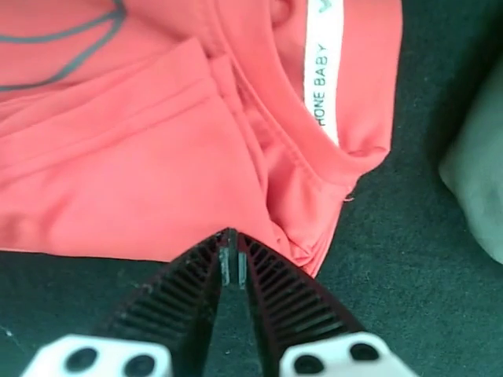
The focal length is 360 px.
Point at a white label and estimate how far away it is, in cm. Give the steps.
Pixel: (325, 13)
Endpoints: (304, 71), (338, 72)
Size in the image = sqrt((338 - 304)**2 + (72 - 71)**2) = 34 px
Physical size ~ 1.0 cm
Depth = focal length * physical size / size in the image = 360 * 1.0 / 34 = 10.6 cm
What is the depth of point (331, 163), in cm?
12.0
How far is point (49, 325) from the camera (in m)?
0.20
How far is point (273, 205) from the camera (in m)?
0.13
